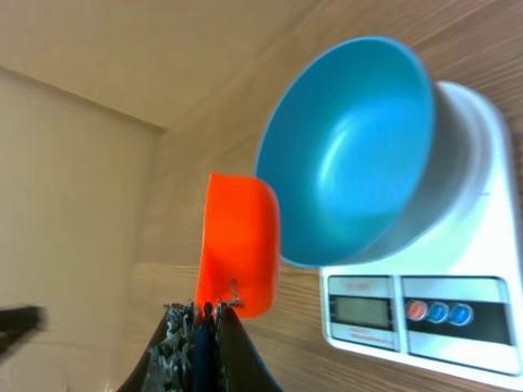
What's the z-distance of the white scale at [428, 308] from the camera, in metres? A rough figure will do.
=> I'd say 0.24 m.
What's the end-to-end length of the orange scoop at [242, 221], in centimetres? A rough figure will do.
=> It's about 4 cm long.
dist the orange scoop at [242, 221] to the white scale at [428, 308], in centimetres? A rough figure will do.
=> Estimated: 20 cm.
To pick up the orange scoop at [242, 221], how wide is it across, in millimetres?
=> Probably around 27 mm.
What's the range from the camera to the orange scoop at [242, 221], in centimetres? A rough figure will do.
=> 13 cm.
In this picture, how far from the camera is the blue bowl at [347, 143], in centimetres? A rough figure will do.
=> 32 cm or so.
